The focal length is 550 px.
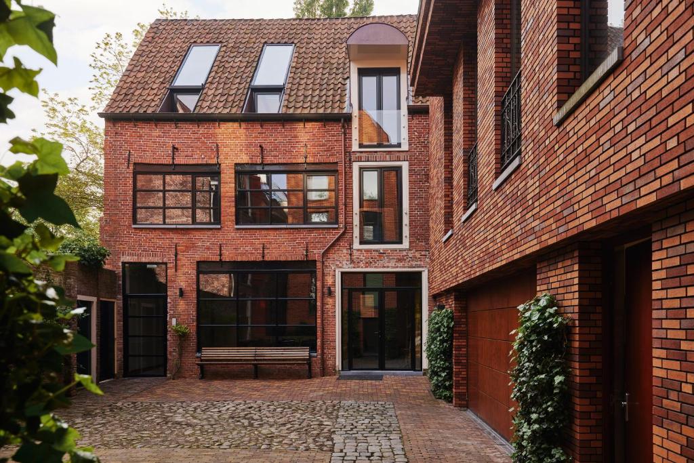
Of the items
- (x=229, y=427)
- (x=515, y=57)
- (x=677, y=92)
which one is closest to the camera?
(x=677, y=92)

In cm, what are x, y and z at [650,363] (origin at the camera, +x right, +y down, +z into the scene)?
(212, 92, 385)

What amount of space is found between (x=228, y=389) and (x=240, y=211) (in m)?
4.84

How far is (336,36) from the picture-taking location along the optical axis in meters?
17.8

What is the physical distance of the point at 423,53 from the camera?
9.27m

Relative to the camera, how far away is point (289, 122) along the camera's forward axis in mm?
15281

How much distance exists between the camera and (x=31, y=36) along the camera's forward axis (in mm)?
959

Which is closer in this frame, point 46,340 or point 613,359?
point 46,340

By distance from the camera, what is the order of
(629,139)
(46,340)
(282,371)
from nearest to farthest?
(46,340), (629,139), (282,371)

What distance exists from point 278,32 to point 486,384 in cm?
1359

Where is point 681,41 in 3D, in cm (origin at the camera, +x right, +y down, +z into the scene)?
(170, -96, 281)

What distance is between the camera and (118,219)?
1512cm

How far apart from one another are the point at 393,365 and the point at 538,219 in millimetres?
10794

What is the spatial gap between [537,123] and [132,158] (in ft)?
41.7

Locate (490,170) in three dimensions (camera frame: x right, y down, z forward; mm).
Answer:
(1793, -763, 6910)

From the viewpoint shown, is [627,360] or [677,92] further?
[627,360]

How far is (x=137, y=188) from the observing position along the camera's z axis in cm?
1527

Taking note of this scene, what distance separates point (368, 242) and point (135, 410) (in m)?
7.36

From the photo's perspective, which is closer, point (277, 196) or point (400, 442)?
point (400, 442)

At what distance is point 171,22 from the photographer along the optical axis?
18.3m

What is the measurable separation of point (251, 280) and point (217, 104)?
5.01 meters

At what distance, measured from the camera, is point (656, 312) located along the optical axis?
11.0 feet

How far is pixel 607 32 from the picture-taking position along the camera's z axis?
432cm
